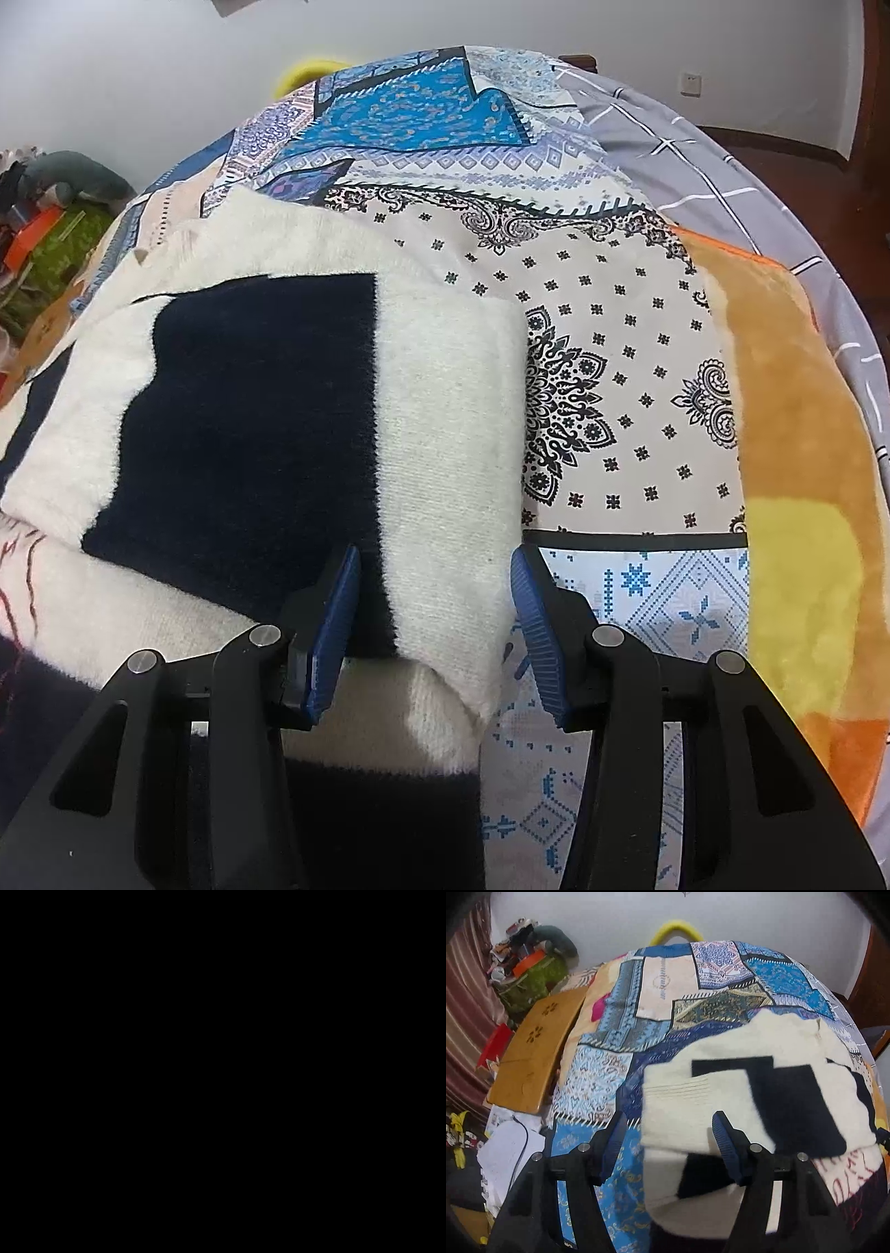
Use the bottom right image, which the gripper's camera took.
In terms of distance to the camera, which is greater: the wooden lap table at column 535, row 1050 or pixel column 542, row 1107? The wooden lap table at column 535, row 1050 is more distant.
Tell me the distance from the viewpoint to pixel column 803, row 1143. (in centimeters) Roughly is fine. Pixel column 803, row 1143 sits about 11 cm away.
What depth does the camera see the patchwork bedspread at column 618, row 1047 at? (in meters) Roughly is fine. 0.32 m or so.
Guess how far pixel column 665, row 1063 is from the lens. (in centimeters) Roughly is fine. Maybe 21 cm.
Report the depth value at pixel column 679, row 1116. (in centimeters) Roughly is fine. Around 16 cm.
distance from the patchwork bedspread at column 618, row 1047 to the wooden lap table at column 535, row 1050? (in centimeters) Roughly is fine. Best guess: 33 cm.
